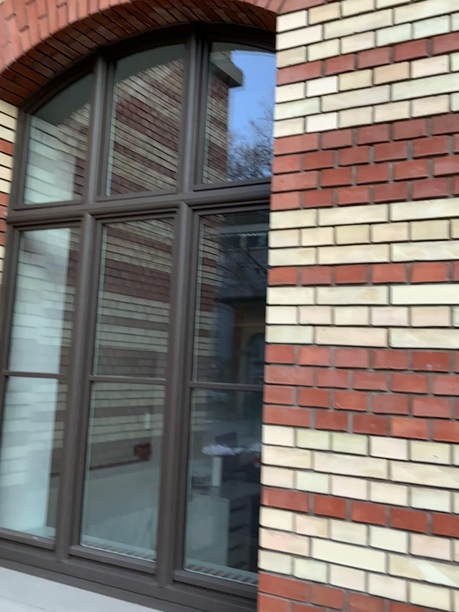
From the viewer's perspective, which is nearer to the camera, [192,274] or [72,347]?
[192,274]

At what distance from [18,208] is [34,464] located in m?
1.45

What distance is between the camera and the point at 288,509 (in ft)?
7.71

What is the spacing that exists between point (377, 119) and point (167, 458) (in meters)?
1.62

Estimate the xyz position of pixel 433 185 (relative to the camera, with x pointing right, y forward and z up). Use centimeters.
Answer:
(67, 221, 39)

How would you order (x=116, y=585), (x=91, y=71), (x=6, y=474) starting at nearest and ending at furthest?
(x=116, y=585)
(x=91, y=71)
(x=6, y=474)

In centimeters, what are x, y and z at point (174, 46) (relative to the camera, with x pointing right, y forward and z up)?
(-28, 330, 130)

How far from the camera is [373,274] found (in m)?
2.28

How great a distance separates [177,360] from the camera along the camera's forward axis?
2937 mm

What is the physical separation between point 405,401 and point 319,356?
319 mm

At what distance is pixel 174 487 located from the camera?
290 centimetres

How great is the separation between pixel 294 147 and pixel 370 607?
5.13 feet

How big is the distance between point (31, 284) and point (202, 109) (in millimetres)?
1533

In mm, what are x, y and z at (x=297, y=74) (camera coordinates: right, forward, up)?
(258, 2496, 870)

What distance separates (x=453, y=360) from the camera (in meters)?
2.14

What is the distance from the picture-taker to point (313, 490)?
2316mm

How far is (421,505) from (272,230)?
41.4 inches

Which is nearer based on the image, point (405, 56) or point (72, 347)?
point (405, 56)

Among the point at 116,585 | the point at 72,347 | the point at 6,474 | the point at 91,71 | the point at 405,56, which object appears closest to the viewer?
the point at 405,56

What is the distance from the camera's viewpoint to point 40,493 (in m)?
3.87

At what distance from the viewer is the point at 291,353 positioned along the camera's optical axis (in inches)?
94.7

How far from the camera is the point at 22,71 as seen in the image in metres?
3.43
